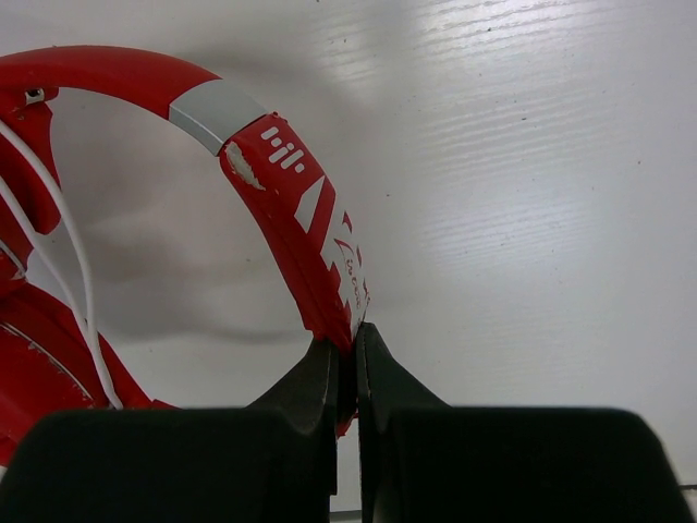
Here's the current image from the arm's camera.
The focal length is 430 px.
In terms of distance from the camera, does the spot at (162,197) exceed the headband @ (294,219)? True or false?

True

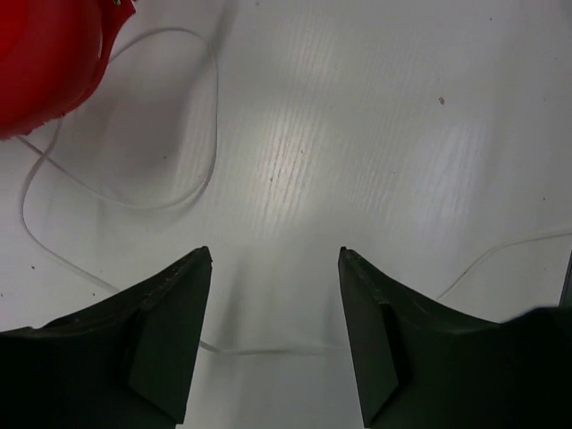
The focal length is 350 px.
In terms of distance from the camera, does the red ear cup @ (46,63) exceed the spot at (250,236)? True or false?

False

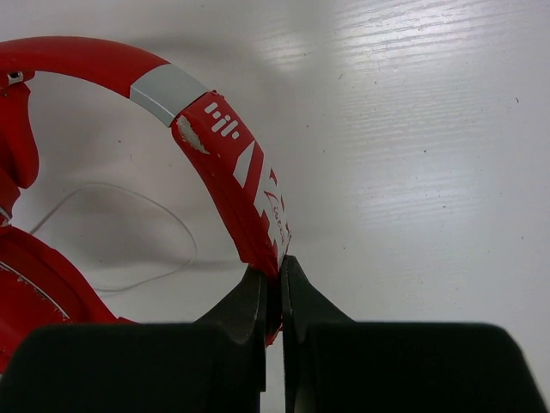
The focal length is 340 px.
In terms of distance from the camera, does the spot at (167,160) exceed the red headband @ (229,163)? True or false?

True

